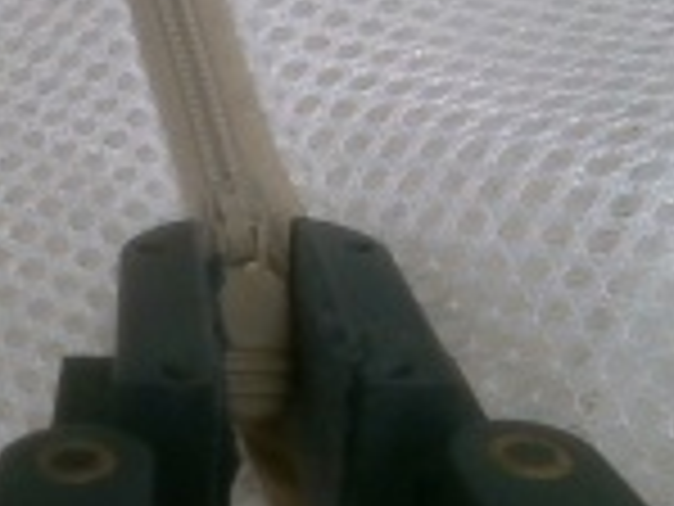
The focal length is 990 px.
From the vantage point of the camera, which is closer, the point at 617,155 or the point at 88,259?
the point at 88,259

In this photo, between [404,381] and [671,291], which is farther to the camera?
[671,291]

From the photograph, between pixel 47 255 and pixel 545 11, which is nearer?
pixel 47 255

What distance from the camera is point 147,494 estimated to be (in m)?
0.063

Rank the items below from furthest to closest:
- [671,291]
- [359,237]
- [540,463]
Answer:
1. [671,291]
2. [359,237]
3. [540,463]

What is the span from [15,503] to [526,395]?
0.203 ft

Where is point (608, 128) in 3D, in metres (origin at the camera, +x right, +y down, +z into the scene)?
(0.034, -0.016, 0.133)

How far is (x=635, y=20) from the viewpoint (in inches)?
5.61

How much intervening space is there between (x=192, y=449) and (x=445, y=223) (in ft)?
0.159

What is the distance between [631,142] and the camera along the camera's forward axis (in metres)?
0.132

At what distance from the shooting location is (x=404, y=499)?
0.245ft

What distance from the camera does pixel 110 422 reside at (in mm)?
72

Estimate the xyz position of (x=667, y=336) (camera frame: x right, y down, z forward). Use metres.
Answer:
(0.038, 0.010, 0.125)

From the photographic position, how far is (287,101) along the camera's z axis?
11.8 cm

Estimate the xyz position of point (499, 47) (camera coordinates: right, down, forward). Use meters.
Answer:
(0.021, -0.028, 0.138)

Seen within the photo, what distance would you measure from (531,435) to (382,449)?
0.034 feet

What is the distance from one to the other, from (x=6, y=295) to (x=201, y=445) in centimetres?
4.1

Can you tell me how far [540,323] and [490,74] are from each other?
4.1cm

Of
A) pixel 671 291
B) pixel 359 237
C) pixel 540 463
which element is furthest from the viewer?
pixel 671 291

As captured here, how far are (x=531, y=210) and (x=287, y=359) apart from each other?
0.138 feet

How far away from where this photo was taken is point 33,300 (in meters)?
0.103

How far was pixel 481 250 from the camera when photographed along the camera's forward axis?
11.2cm

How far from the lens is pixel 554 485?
0.220 ft
